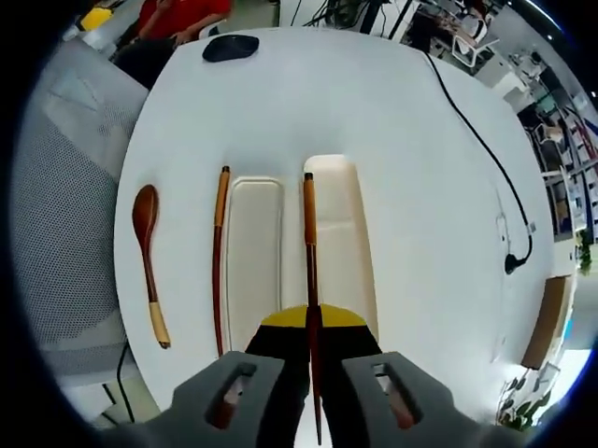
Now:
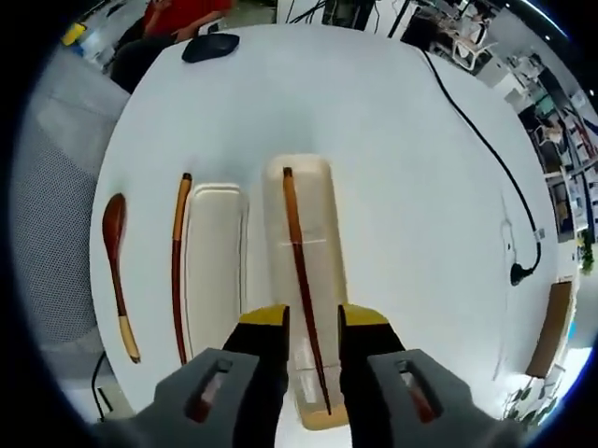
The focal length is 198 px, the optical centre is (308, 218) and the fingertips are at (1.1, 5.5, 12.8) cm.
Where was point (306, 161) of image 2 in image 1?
[332, 161]
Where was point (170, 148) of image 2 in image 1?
[202, 143]
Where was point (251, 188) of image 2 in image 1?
[288, 181]
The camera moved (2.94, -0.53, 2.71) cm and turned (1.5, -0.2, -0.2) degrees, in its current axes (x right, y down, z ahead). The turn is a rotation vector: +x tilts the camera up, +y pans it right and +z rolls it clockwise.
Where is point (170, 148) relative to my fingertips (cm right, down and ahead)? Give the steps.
Same point in image 1: (202, 143)
Lens distortion: too large to triangulate
Estimated depth ≈ 16.5 cm
Right of the camera ≈ -14.8 cm
Down from the camera ≈ -7.6 cm
From the fingertips = (right, down, depth) - fingertips = (-14.8, -7.6, 16.5) - (1.1, 5.5, 12.8) = (-15.9, -13.1, 3.7) cm
Is that point where the fingertips would close? no
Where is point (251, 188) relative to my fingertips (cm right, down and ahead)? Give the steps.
Same point in image 1: (288, 181)
Lens distortion: small
Without the rotation = (288, 181) rotated by (-1.5, 0.2, 0.2) degrees = (289, 186)
Shift in x = 289 - 251 = 38 px
Pixels from centre = 289 - 308 = -19 px
Depth = (focal length · move right - pixels from centre · move ahead) / shift = (198 · 2.94 - (-19) · 2.71) / 38 = (582.12 - (-51.49)) / 38 = 633.61 / 38 = 16.7 cm
Right of the camera ≈ -5.0 cm
Down from the camera ≈ -2.7 cm
From the fingertips = (right, down, depth) - fingertips = (-5.0, -2.7, 16.7) - (1.1, 5.5, 12.8) = (-6.1, -8.2, 3.9) cm
Is that point where the fingertips would close? no
